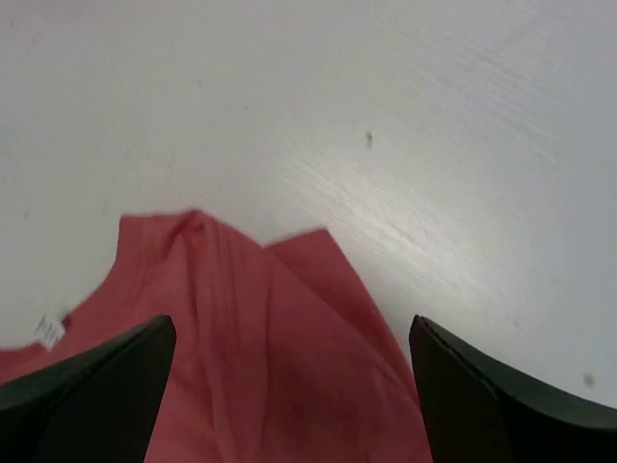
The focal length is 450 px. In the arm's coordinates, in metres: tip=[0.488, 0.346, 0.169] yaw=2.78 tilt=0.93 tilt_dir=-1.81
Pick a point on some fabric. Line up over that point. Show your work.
Fabric: pixel (291, 436)
Spot straight below the gripper: (334, 308)
Offset right in the image ≈ -0.027 m
Offset up in the image ≈ -0.080 m
Image right, in the arm's axes = (cos(yaw), sin(yaw)) = (cos(2.78), sin(2.78)) = (-0.935, 0.354)
Image up, in the arm's axes = (-sin(yaw), cos(yaw)) = (-0.354, -0.935)
Move = offset right × image right + offset up × image up = -0.027 × (-0.935, 0.354) + (-0.080) × (-0.354, -0.935) = (0.054, 0.065) m
Goal = tip + move = (0.488, 0.346) + (0.054, 0.065) = (0.542, 0.411) m
Length of the move = √(0.054² + 0.065²) = 0.085 m
Lined up to begin with (within 0.02 m)? 0.085 ≥ 0.02, so no
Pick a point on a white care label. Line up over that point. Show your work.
White care label: pixel (51, 330)
Spot straight below the gripper: (334, 308)
Offset right in the image ≈ -0.196 m
Offset up in the image ≈ -0.017 m
Image right, in the arm's axes = (cos(yaw), sin(yaw)) = (cos(2.78), sin(2.78)) = (-0.935, 0.354)
Image up, in the arm's axes = (-sin(yaw), cos(yaw)) = (-0.354, -0.935)
Move = offset right × image right + offset up × image up = -0.196 × (-0.935, 0.354) + (-0.017) × (-0.354, -0.935) = (0.189, -0.053) m
Goal = tip + move = (0.488, 0.346) + (0.189, -0.053) = (0.677, 0.293) m
Length of the move = √(0.189² + (-0.053)²) = 0.196 m
Lined up to begin with (within 0.02 m)? 0.196 ≥ 0.02, so no
